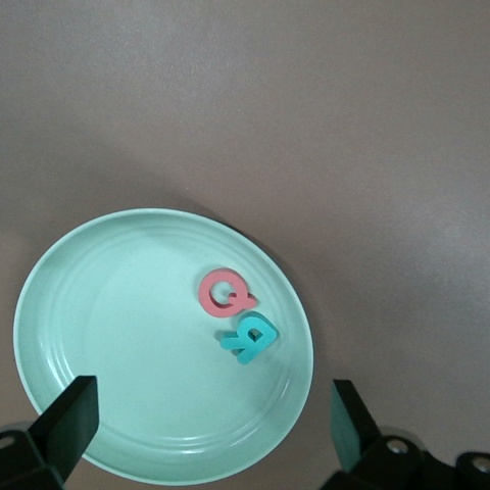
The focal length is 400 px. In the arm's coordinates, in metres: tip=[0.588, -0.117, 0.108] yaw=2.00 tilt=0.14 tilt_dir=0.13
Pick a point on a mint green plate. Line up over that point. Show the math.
Mint green plate: at (108, 308)
Going straight down, the gripper lands at: (230, 310)
Gap right in the picture ≈ -0.086 m
Gap up in the picture ≈ -0.003 m
Picture right, in the arm's axes = (cos(yaw), sin(yaw)) = (cos(2.00), sin(2.00)) = (-0.416, 0.909)
Picture up, in the arm's axes = (-sin(yaw), cos(yaw)) = (-0.909, -0.416)
Move = gap right × picture right + gap up × picture up = -0.086 × (-0.416, 0.909) + (-0.003) × (-0.909, -0.416) = (0.039, -0.077) m
Goal = tip + move = (0.588, -0.117) + (0.039, -0.077) = (0.627, -0.194) m
Length of the move = √(0.039² + (-0.077)²) = 0.086 m
Lined up to begin with (within 0.02 m)? 0.086 ≥ 0.02, so no
